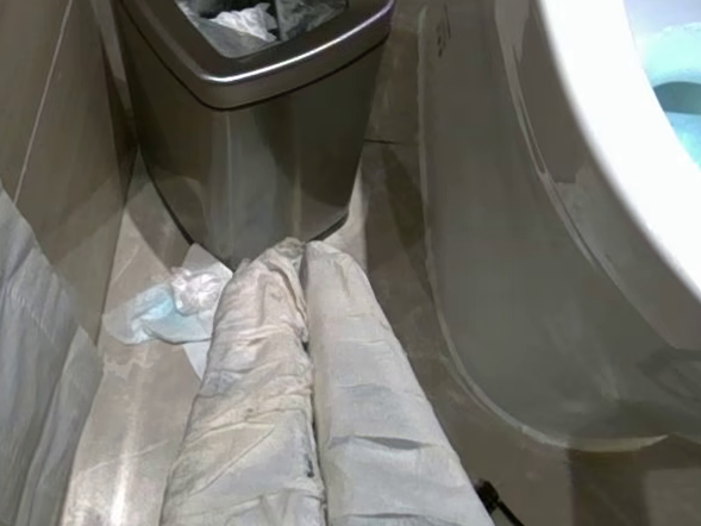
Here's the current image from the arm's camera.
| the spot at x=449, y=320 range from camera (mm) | 807 |
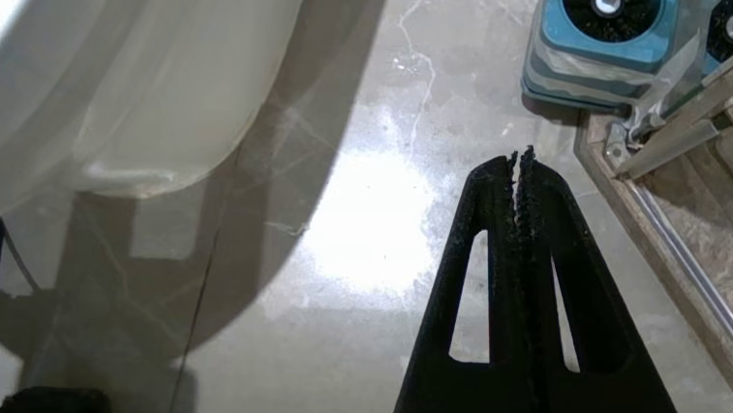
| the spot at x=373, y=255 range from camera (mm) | 636 |
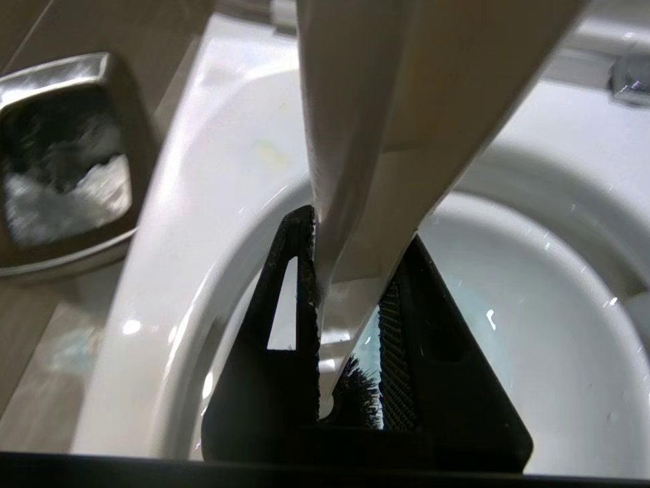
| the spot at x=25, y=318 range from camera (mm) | 591 |
